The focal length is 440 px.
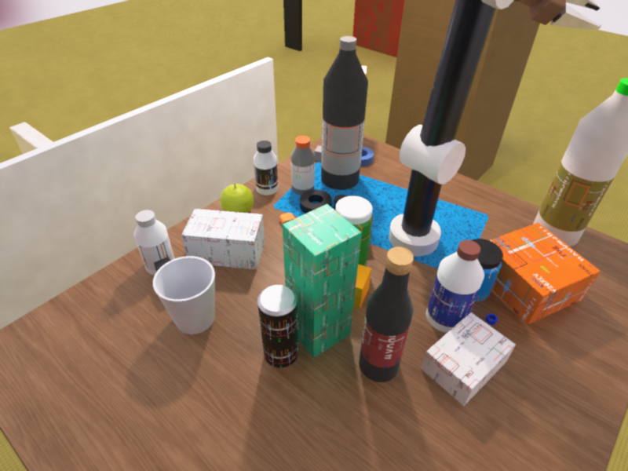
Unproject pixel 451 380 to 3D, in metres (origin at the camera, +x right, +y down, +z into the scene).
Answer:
(0.191, 0.201, 0.616)

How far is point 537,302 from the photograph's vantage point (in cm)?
69.1

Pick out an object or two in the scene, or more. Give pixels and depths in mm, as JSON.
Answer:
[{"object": "cup", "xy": [187, 285], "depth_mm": 722}, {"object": "box", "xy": [322, 275], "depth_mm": 560}, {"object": "bottle", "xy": [455, 287], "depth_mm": 643}]

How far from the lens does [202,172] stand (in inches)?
49.59

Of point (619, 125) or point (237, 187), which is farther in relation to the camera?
point (237, 187)

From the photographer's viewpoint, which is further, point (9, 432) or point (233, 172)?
point (233, 172)

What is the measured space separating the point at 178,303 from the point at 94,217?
55.4 centimetres

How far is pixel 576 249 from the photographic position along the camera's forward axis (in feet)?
2.82

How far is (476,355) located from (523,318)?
0.16 meters

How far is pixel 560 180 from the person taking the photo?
2.632ft

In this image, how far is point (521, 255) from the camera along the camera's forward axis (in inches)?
29.18

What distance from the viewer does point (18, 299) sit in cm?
100.0

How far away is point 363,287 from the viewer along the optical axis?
71.5cm

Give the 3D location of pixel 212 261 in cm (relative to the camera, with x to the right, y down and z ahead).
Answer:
(-18.5, 4.6, 80.8)

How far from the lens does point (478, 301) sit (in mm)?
752

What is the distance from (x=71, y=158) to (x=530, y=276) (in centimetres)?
92.5

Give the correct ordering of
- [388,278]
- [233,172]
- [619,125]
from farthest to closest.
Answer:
[233,172]
[619,125]
[388,278]

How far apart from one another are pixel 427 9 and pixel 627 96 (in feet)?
3.91
